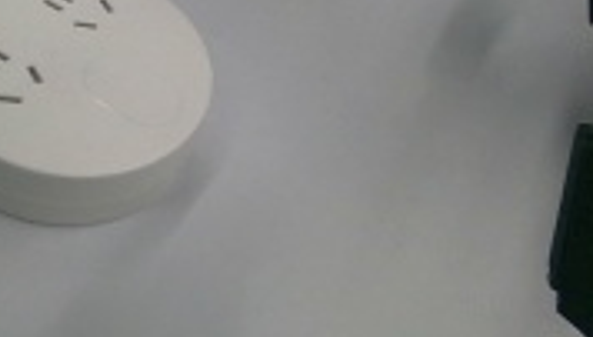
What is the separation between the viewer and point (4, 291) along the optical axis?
0.213 metres

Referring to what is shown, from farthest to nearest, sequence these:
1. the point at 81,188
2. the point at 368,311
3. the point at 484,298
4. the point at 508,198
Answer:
the point at 508,198, the point at 484,298, the point at 368,311, the point at 81,188

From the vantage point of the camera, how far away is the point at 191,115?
0.781 ft

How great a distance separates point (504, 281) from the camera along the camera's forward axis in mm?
287

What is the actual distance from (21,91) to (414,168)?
15.9cm

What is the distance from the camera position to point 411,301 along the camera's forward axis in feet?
0.875

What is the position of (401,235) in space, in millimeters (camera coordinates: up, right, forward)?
(-24, 37, 282)

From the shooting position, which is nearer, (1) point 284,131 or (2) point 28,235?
(2) point 28,235

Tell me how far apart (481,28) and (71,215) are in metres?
0.233

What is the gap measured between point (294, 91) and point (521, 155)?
10.0 cm

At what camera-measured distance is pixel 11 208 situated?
22.2cm

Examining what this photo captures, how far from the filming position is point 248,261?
25.1cm

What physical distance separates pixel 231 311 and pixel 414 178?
0.100 m

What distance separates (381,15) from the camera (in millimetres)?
354

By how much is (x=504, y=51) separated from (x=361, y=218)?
0.138m

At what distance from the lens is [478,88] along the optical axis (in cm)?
34.6

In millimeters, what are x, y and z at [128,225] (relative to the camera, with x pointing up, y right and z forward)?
(-19, -57, 242)

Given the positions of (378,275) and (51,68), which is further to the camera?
(378,275)

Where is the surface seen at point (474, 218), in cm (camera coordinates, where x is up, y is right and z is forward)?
(-1.8, 6.7, 30.0)

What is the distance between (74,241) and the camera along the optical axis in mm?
231

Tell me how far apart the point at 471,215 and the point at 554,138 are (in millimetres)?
70

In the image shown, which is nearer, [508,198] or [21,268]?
[21,268]

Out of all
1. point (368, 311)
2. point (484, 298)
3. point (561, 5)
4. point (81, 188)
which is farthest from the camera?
point (561, 5)
